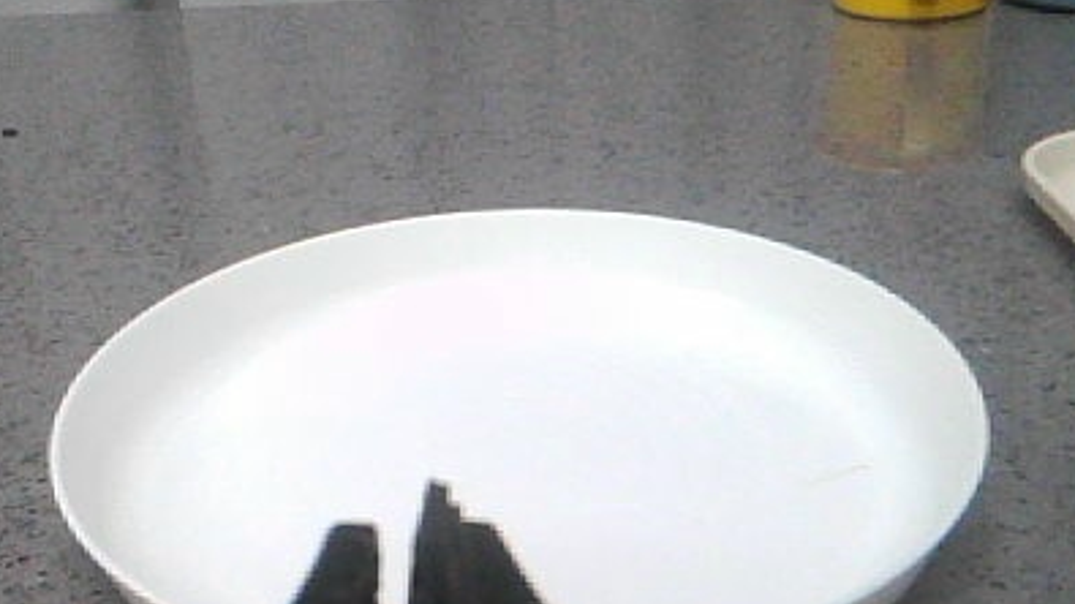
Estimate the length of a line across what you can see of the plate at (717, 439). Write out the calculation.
Physical size ≈ 17.4 cm
Edge pixels: (63, 402), (967, 501)
Size in the image = √((967 − 63)² + (501 − 402)²) = 909 px
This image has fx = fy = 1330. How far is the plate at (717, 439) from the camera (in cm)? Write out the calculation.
Distance from the camera = focal length × physical size ÷ size in the image = 1330 × 17.4 ÷ 909 = 25.5 cm
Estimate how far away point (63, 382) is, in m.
0.33
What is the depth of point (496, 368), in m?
0.32
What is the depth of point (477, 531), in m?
0.12
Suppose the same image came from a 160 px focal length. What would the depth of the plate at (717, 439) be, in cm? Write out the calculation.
Distance from the camera = focal length × physical size ÷ size in the image = 160 × 17.4 ÷ 909 = 3.1 cm
